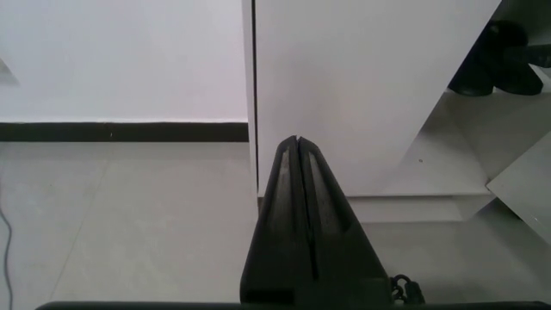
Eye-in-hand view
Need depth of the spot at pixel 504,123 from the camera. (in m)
0.574 metres

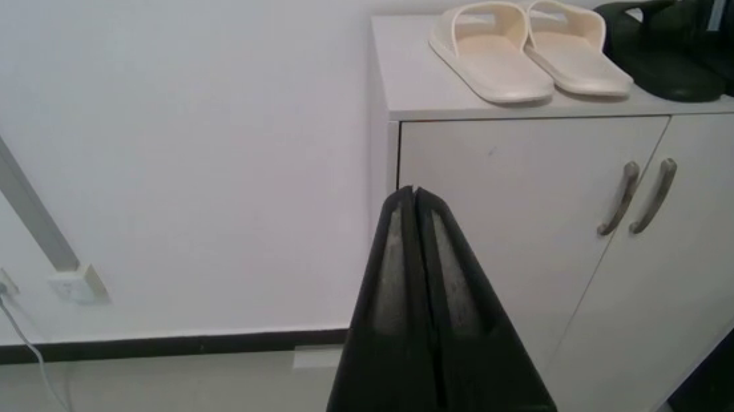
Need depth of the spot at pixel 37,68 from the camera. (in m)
0.628 metres

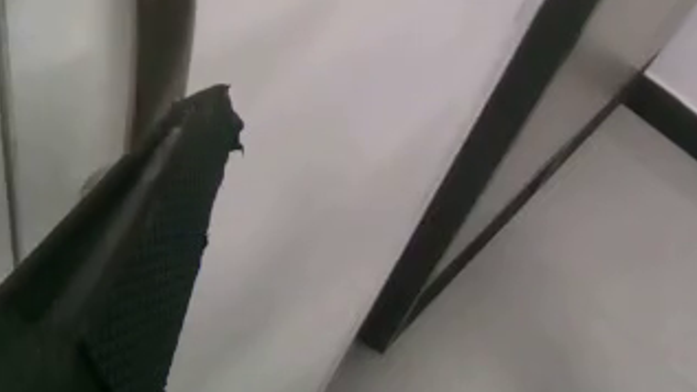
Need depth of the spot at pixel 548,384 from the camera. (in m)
0.999 metres

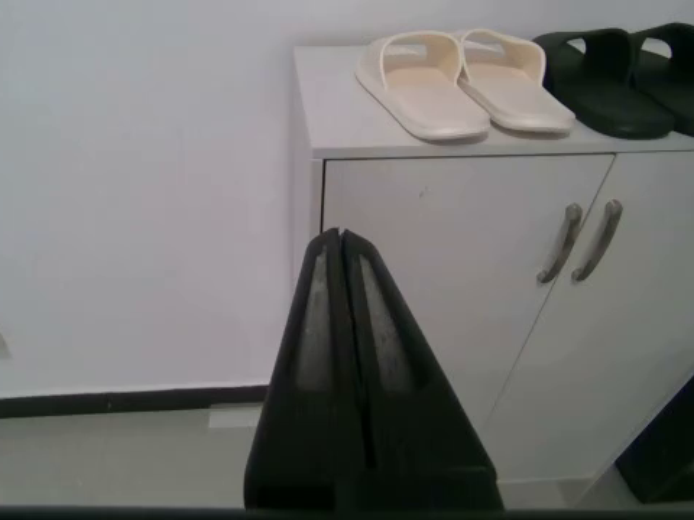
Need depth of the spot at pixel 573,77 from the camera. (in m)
0.505 metres

